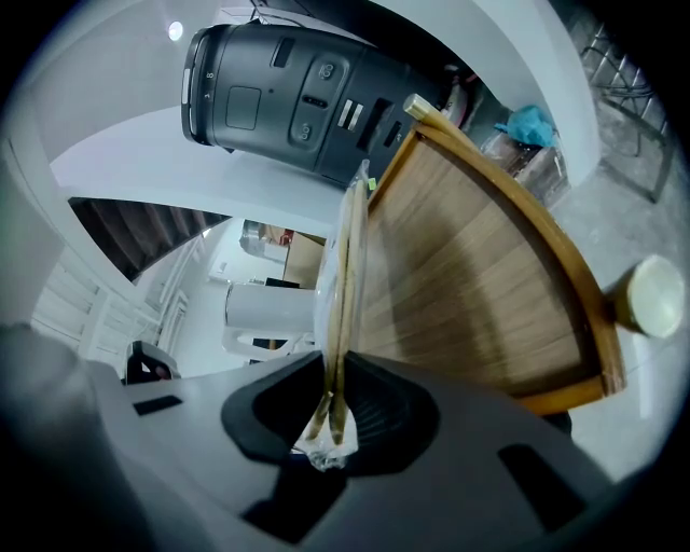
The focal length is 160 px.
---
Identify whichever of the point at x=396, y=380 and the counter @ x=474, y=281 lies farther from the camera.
the counter @ x=474, y=281
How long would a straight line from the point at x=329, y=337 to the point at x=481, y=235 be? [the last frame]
13.4 cm
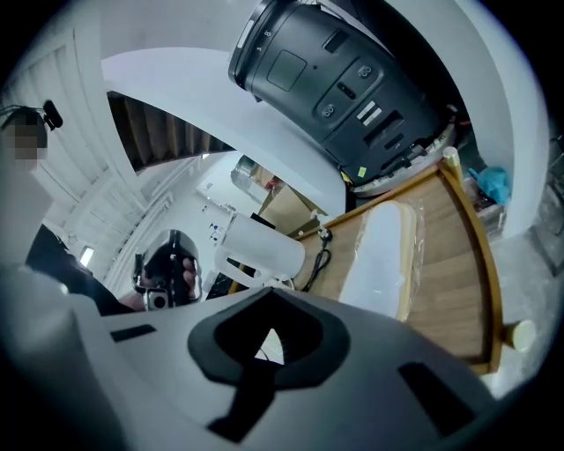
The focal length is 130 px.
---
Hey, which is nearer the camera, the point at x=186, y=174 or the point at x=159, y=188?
the point at x=159, y=188
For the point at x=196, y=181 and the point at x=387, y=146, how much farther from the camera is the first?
280.4 cm
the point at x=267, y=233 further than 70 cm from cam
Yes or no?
no
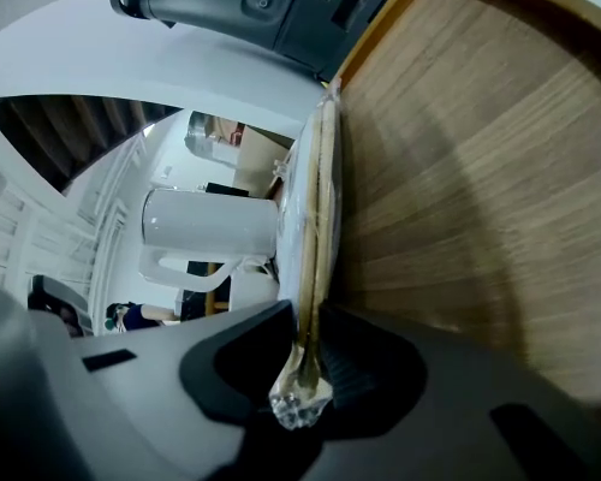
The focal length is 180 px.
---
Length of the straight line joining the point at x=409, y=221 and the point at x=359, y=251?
4.8 cm
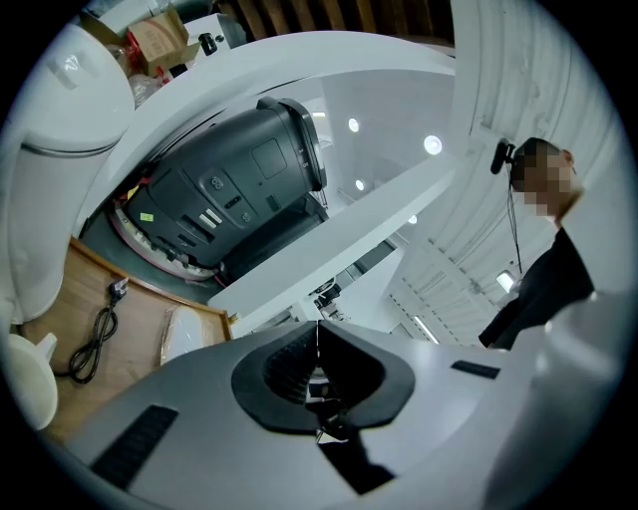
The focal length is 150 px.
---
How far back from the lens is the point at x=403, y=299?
381.9 cm
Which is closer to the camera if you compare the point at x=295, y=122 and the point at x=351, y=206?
the point at x=295, y=122
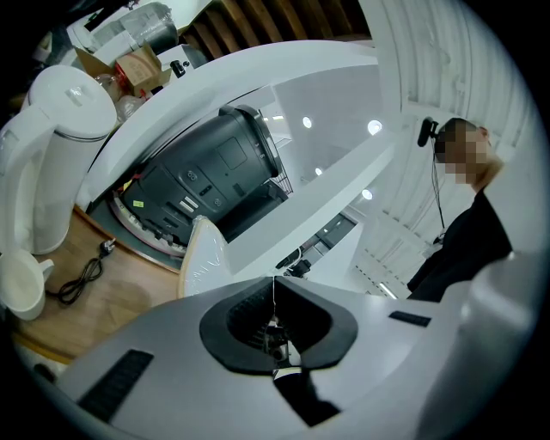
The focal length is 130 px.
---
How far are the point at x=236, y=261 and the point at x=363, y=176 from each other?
105.7 cm
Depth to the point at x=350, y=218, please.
542.7 cm
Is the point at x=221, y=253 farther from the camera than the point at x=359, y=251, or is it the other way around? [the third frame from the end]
the point at x=221, y=253
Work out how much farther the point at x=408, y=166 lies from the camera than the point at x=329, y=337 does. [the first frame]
8.5 cm
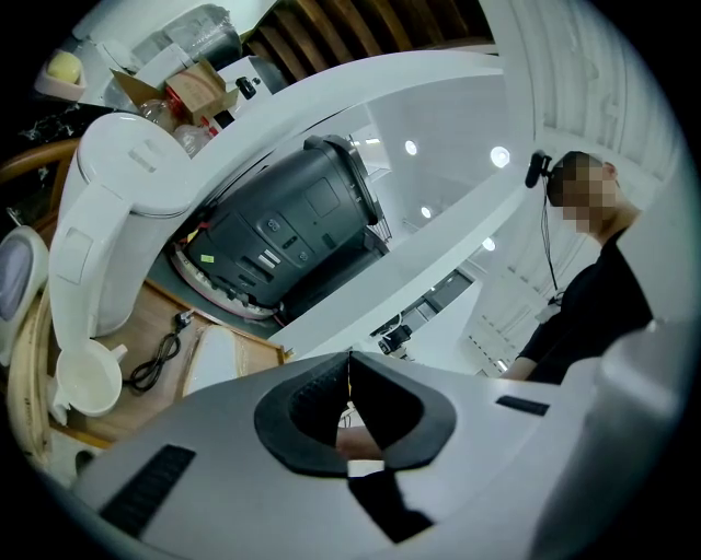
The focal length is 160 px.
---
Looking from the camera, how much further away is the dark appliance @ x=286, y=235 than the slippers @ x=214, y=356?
47.4 cm
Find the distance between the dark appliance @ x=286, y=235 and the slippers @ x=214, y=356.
59.2 cm
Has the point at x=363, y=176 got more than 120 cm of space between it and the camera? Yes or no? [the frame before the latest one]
no
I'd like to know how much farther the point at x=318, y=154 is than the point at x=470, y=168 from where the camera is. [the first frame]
44.6 cm
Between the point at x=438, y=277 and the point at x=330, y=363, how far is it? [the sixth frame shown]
89.7 cm
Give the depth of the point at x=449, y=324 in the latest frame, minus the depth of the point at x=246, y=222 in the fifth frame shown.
347.5 cm
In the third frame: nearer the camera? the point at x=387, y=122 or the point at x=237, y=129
the point at x=387, y=122
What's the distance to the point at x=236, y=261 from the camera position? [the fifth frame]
75.8 cm
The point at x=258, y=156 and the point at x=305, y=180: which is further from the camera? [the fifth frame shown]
the point at x=305, y=180
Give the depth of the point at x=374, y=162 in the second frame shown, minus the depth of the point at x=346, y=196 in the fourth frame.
-527.4 cm
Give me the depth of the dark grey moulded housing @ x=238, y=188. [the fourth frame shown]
60.3 cm
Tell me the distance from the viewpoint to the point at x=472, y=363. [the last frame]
366.9 cm
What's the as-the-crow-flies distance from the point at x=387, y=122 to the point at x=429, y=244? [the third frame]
9.3 cm
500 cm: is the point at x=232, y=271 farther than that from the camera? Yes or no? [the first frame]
no
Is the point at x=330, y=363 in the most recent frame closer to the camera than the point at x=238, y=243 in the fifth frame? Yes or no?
yes
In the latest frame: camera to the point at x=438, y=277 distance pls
83.6 cm
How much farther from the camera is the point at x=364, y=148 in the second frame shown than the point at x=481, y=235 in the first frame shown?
41.2 cm
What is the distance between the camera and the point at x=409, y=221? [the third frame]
9.4 cm
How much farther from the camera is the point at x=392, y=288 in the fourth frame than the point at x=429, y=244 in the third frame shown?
400.0 cm
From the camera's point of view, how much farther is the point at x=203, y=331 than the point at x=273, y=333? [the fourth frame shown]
20.4 cm
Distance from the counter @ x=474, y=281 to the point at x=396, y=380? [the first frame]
9.4 cm
